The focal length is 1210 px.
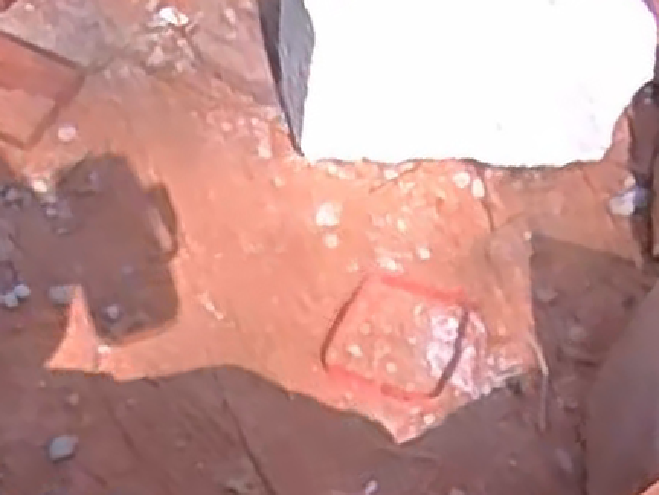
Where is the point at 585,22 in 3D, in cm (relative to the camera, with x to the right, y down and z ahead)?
(14.7, -13.0, 71.6)

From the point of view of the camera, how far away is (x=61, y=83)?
0.72 metres

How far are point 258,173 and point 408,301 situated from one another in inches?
4.79

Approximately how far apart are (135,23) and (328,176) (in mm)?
187

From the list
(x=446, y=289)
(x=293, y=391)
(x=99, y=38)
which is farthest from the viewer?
(x=99, y=38)

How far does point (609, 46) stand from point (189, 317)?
0.29m

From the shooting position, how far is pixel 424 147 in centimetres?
73.5

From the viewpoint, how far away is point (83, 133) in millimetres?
714

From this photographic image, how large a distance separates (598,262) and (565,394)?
0.322ft

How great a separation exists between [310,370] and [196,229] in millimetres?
107

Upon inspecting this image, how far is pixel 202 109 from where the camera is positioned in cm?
75.4

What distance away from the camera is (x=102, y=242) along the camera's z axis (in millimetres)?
651

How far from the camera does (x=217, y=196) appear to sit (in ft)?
2.26

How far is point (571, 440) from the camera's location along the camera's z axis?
605 millimetres

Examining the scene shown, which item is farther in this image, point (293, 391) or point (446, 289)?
point (446, 289)

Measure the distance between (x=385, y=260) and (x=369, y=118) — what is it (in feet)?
0.30

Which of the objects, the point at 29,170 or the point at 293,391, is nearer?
the point at 293,391

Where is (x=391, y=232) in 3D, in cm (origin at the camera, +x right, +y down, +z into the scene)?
(3.5, -0.8, 69.5)

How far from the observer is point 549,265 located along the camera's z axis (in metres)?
0.69

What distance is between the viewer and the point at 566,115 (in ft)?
2.39

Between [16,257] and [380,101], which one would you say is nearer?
[16,257]

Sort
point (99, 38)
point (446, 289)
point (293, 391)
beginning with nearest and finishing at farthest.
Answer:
point (293, 391) → point (446, 289) → point (99, 38)

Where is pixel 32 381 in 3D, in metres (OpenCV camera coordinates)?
(-0.147, 0.066, 0.590)
